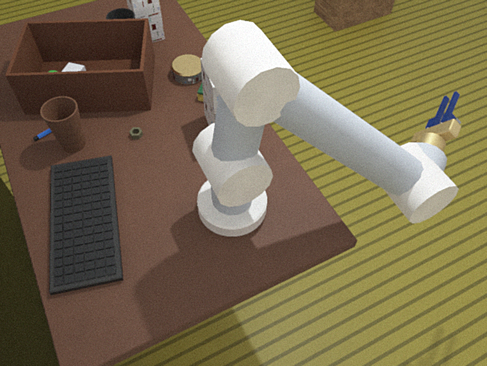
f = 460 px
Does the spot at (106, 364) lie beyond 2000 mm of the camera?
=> no
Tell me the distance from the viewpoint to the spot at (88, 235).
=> about 894 mm
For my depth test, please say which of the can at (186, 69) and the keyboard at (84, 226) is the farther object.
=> the can
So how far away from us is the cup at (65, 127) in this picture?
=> about 966 mm
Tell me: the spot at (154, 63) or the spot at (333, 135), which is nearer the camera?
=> the spot at (333, 135)
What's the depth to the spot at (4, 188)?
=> about 1716 mm
